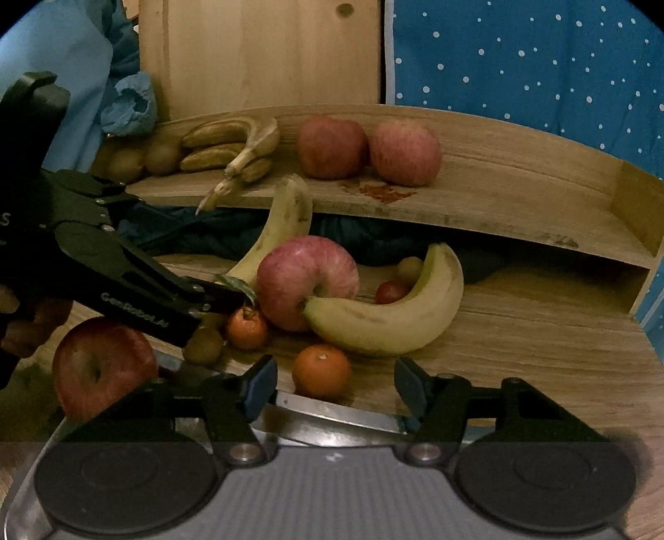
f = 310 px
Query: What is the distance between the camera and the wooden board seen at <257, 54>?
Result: 0.278 meters.
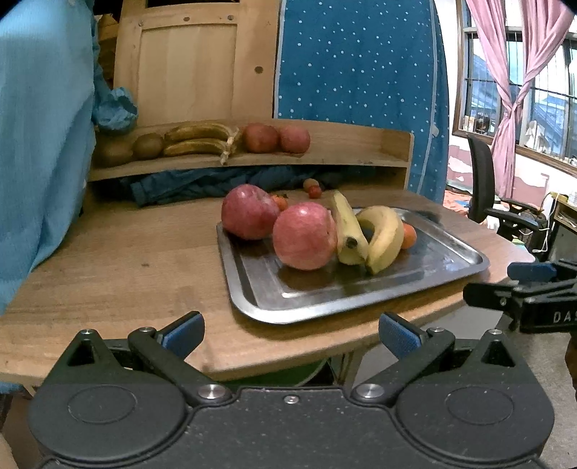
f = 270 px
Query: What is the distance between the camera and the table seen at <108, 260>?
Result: 0.252 meters.
